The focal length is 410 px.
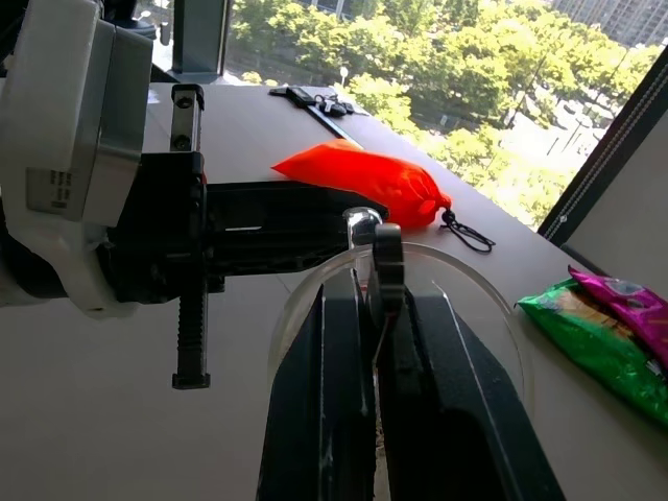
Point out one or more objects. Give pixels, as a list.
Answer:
- shiny silver metal spoon (364,236)

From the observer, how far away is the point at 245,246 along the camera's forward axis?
0.502ft

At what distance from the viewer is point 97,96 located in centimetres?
9.2

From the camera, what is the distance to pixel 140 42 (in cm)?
10.4

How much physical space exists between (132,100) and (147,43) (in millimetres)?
20

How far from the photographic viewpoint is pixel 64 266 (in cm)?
11.7

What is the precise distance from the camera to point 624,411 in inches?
14.35

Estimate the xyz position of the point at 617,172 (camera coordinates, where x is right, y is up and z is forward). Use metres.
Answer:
(0.477, 0.143, 0.685)

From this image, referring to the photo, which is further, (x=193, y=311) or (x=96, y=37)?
(x=193, y=311)

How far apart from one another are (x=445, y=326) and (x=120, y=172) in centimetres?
8.0

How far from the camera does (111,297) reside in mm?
144

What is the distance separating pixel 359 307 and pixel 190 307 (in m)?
0.09

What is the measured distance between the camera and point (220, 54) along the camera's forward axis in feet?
3.17

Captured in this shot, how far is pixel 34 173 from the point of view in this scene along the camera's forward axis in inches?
3.51

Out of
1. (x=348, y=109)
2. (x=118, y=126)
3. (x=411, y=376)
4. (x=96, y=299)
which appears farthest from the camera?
(x=348, y=109)

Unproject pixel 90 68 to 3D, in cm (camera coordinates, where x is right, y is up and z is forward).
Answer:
(-5.5, 4.3, 9.2)

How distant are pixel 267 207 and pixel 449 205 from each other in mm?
399

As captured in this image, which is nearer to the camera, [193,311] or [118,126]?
[118,126]
